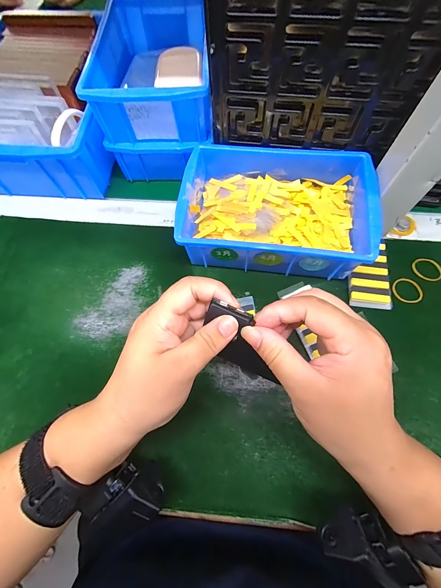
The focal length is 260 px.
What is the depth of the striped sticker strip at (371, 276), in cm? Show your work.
Edges: (381, 241), (389, 310)
Actual size ≈ 7.8 cm
Size in the image = √((389 - 381)² + (310 - 241)²) = 69 px
Distance = focal length × actual size / size in the image = 260 × 7.8 / 69 = 29.4 cm
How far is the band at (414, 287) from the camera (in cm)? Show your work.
Edges: (392, 291), (423, 291)
Actual size ≈ 3.5 cm
Size in the image = 423 - 392 = 31 px
Distance = focal length × actual size / size in the image = 260 × 3.5 / 31 = 29.4 cm
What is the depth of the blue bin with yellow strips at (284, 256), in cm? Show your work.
Edges: (175, 207), (382, 218)
Actual size ≈ 23.7 cm
Size in the image = √((382 - 175)² + (218 - 207)²) = 207 px
Distance = focal length × actual size / size in the image = 260 × 23.7 / 207 = 29.8 cm
